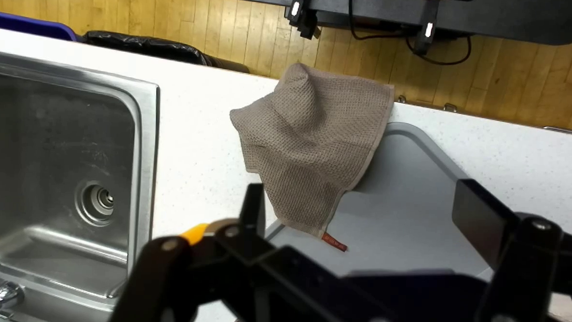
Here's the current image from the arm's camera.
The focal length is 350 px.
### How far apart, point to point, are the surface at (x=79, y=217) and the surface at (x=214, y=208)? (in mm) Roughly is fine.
435

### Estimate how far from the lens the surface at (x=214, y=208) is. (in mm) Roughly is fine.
632

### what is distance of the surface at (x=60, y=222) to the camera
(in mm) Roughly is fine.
866

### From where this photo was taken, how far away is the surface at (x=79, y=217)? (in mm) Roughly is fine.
859

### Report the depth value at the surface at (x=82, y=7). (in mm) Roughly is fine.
1508

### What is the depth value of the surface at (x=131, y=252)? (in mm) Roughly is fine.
694

